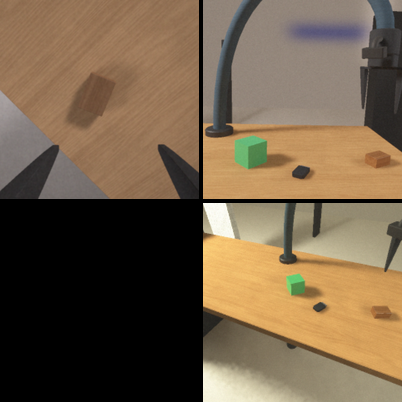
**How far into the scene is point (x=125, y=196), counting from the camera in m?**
approx. 0.30 m

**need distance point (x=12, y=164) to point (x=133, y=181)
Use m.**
approx. 1.10 m

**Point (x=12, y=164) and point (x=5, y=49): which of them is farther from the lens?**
point (x=12, y=164)

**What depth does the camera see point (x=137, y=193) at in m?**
approx. 0.29 m

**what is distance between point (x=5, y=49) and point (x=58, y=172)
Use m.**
approx. 1.05 m

